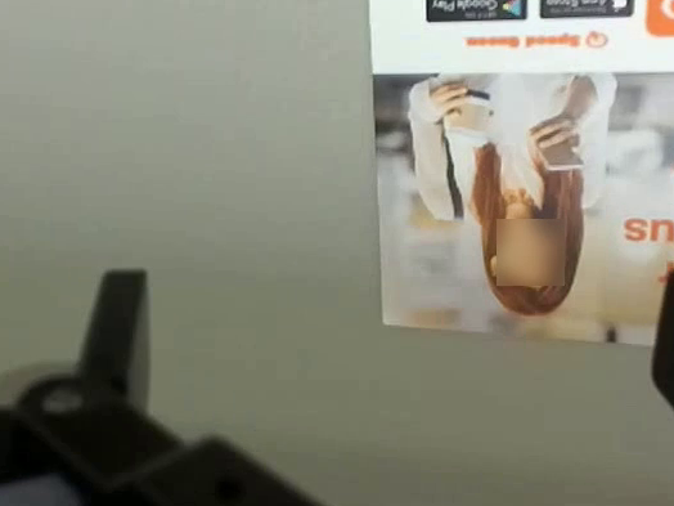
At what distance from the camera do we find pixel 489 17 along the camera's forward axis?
63.6 cm

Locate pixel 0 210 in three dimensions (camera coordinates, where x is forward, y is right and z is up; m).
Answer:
(0.786, -0.290, 0.036)

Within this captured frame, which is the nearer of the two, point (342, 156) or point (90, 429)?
point (90, 429)

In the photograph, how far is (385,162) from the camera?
0.698 meters

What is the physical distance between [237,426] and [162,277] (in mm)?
154

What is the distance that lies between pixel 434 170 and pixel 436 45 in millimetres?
92

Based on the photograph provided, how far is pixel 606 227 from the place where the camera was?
2.246ft

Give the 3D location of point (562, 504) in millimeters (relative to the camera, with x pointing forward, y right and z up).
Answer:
(803, 178, -201)

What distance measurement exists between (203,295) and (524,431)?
0.277m

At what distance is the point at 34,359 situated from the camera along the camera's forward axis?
0.853 m

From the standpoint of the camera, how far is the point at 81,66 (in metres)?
0.710

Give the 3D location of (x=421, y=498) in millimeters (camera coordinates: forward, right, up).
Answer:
(833, 69, -208)

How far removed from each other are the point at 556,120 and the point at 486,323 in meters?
0.169

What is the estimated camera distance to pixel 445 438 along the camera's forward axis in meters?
0.797

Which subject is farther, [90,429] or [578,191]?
[578,191]

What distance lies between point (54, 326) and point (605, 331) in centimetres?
45.9

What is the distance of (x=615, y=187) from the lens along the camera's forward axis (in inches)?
26.38

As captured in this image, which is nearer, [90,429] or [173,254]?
[90,429]

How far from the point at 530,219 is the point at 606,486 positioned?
23.6 centimetres

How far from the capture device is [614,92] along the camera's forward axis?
64.2 cm

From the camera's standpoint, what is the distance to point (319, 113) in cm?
69.0
